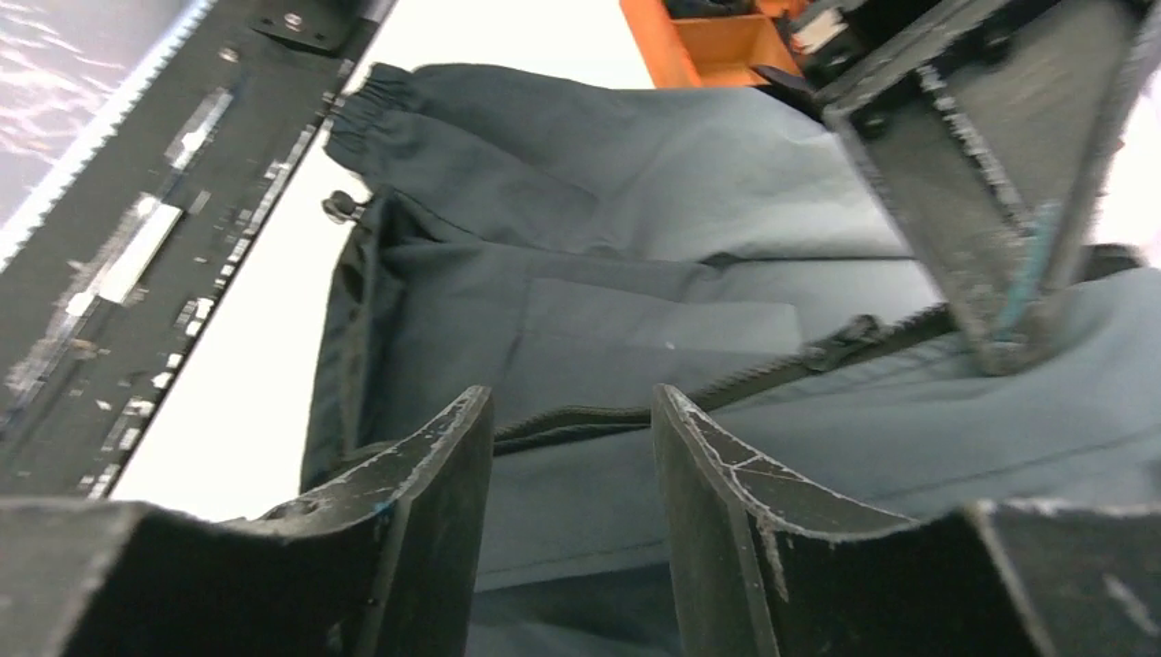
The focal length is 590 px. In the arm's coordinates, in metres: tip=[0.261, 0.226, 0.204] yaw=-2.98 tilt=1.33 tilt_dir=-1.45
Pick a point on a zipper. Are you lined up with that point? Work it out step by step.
Zipper: pixel (864, 341)
Where the gripper would land, going straight down: (510, 513)
Gap right in the picture ≈ 0.092 m
Gap up in the picture ≈ 0.025 m
Picture right, in the arm's axes = (cos(yaw), sin(yaw)) = (cos(-2.98), sin(-2.98)) = (-0.987, -0.161)
Picture up, in the arm's axes = (-sin(yaw), cos(yaw)) = (0.161, -0.987)
Move = gap right × picture right + gap up × picture up = 0.092 × (-0.987, -0.161) + 0.025 × (0.161, -0.987) = (-0.087, -0.039) m
Target = tip + move = (0.261, 0.226) + (-0.087, -0.039) = (0.174, 0.187) m
Distance to move = √((-0.087)² + (-0.039)²) = 0.095 m
Lined up (within 0.02 m)? 0.095 ≥ 0.02, so no
